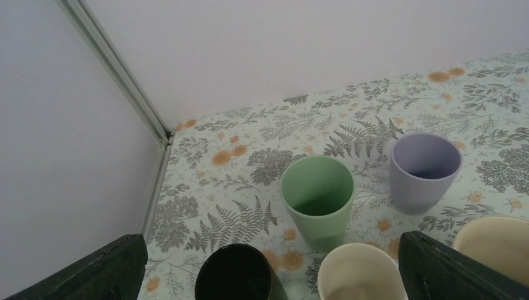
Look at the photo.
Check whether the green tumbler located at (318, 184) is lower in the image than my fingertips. No.
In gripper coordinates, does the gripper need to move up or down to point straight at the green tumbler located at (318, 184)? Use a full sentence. In the end effector's frame, the vertical direction toward the green tumbler located at (318, 184) is down.
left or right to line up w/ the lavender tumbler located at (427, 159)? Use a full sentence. To reach the lavender tumbler located at (427, 159), the hand has to go right.
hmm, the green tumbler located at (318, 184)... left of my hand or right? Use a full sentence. With the gripper as reference, the green tumbler located at (318, 184) sits to the right.
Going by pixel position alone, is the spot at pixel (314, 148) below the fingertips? No.
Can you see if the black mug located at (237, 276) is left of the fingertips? yes
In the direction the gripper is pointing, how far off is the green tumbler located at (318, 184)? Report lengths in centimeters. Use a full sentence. Along the gripper's pointing direction, the green tumbler located at (318, 184) lies ahead of the fingertips by 24 centimeters.
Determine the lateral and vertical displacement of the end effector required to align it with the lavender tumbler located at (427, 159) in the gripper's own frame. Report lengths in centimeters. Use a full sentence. In the gripper frame, pointing the fingers straight at the lavender tumbler located at (427, 159) calls for a shift of 21 centimeters to the right and 10 centimeters down.
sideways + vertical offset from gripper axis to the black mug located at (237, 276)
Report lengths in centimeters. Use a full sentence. To line the gripper up with the black mug located at (237, 276) in its own frame, it should move 4 centimeters to the left and 22 centimeters down.
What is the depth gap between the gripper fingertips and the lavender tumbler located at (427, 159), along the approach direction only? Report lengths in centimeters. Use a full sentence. The axial distance from the jaws to the lavender tumbler located at (427, 159) is 26 centimeters.
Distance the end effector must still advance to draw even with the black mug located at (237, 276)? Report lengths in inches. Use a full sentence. The black mug located at (237, 276) lies ahead of the gripper tips, along the gripper axis, by 7 inches.
